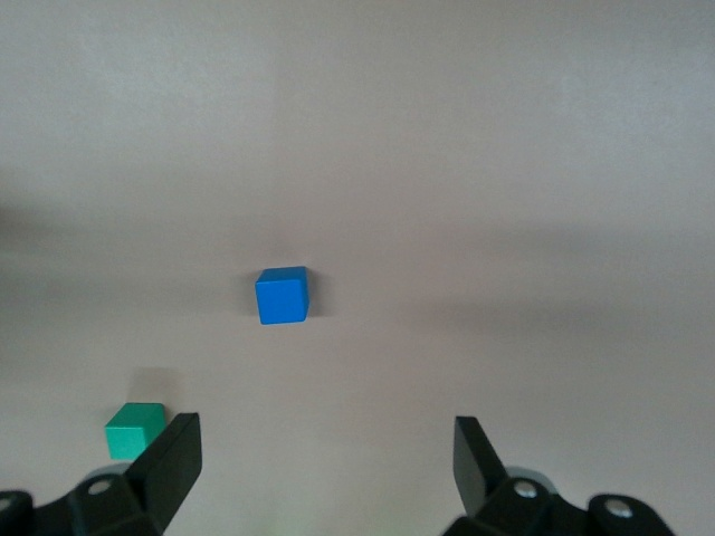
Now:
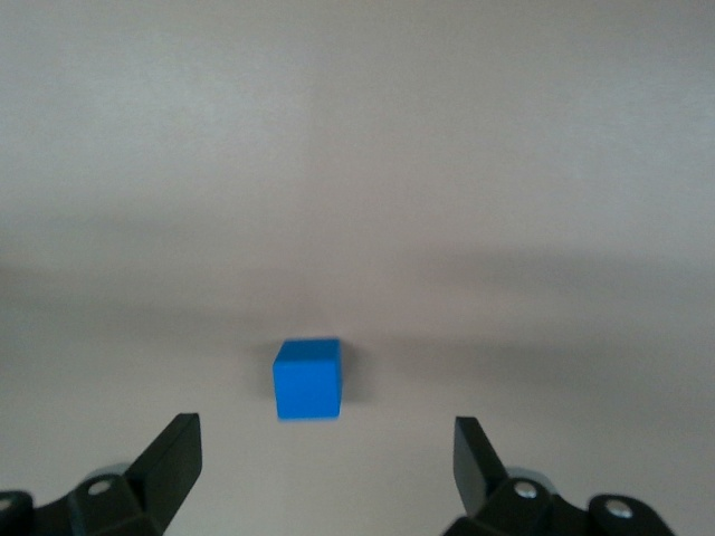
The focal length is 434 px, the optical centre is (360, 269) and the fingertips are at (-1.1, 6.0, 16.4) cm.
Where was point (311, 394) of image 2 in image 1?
[284, 304]
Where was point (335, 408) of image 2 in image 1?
[303, 313]
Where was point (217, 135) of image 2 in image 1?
[202, 113]
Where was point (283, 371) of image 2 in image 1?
[263, 288]
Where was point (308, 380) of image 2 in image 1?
[282, 293]
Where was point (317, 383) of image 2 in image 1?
[289, 296]
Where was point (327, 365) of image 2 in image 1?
[296, 283]
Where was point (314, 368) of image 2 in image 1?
[286, 285]
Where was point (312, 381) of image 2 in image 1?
[284, 294]
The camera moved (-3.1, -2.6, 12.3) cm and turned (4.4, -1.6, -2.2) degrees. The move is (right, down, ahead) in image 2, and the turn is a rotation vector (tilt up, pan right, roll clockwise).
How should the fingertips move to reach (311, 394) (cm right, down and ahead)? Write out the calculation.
Match in image 1: (284, 304)
Lens distortion: small
With the camera's turn undone = (284, 304) rotated by (-4.4, 1.6, 2.2) degrees = (294, 335)
Shift in y = 335 − 394 = -59 px
Pixels from centre = 335 − 269 = 66 px
Depth = (focal length × move down − pixels from centre × move ahead) / shift = (434 × (-2.6) − 66 × 12.3) / (-59) = (-1128.4 − 811.8) / (-59) = -1940.2 / (-59) = 32.9 cm
Right of the camera = (x − centre x) × depth / focal length = (311 − 360) × 32.9 / 434 = -3.7 cm
Down from the camera = (y − centre y) × depth / focal length = (394 − 269) × 32.9 / 434 = 9.5 cm
Offset = (right, down, depth) − fingertips = (-3.7, 9.5, 32.9) − (-1.1, 6.0, 16.4) = (-2.6, 3.5, 16.5) cm
Between the fingers? no
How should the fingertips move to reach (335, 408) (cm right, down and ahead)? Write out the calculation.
Match in image 1: (303, 313)
Lens distortion: small
With the camera's turn undone = (303, 313) rotated by (-4.4, 1.6, 2.2) degrees = (312, 345)
Shift in y = 345 − 408 = -63 px
Pixels from centre = 345 − 269 = 76 px
Depth = (focal length × move down − pixels from centre × move ahead) / shift = (434 × (-2.6) − 76 × 12.3) / (-63) = (-1128.4 − 934.8) / (-63) = -2063.2 / (-63) = 32.7 cm
Right of the camera = (x − centre x) × depth / focal length = (335 − 360) × 32.7 / 434 = -1.9 cm
Down from the camera = (y − centre y) × depth / focal length = (408 − 269) × 32.7 / 434 = 10.5 cm
Offset = (right, down, depth) − fingertips = (-1.9, 10.5, 32.7) − (-1.1, 6.0, 16.4) = (-0.8, 4.5, 16.3) cm
Between the fingers? no
